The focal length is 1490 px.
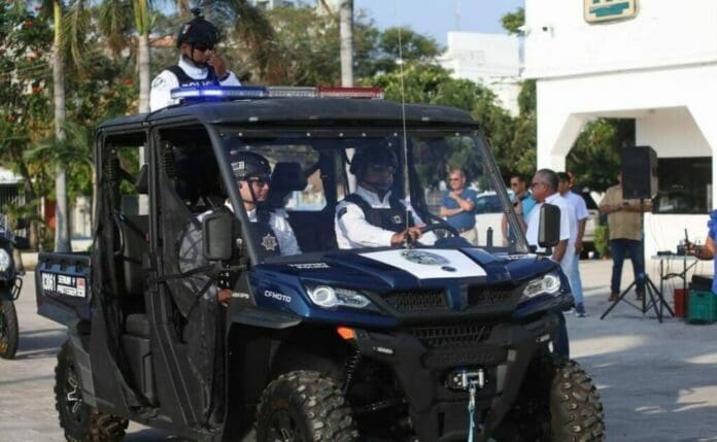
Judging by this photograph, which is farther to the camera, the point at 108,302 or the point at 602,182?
the point at 602,182

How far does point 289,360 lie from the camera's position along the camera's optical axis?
24.1 ft

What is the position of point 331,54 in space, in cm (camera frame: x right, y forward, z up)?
(-100, 5431, 609)

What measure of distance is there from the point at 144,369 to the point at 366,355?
208 cm

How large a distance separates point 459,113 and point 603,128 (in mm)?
34914

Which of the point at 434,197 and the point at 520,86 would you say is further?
the point at 520,86

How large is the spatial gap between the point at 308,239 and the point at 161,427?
1517mm

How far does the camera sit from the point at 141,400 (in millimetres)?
8547

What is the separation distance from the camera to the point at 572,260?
16.5 m

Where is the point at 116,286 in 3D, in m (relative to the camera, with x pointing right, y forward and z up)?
(-1.46, 8.97, -0.40)

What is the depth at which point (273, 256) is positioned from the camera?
291 inches

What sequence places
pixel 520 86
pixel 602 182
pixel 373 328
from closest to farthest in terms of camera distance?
pixel 373 328
pixel 602 182
pixel 520 86

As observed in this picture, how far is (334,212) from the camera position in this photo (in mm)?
7801

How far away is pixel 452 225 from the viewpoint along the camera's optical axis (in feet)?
26.0

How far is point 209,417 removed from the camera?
25.1 ft

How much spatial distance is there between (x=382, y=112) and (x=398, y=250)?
2.66ft

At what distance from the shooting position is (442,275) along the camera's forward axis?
23.1 feet

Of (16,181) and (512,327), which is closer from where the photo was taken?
(512,327)

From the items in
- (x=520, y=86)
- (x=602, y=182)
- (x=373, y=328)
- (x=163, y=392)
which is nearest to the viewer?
(x=373, y=328)

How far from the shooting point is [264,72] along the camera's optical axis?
102 ft

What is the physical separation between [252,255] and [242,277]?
0.12 m

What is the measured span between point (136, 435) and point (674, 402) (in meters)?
4.10

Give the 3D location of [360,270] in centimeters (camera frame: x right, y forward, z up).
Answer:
(1, 704, -23)
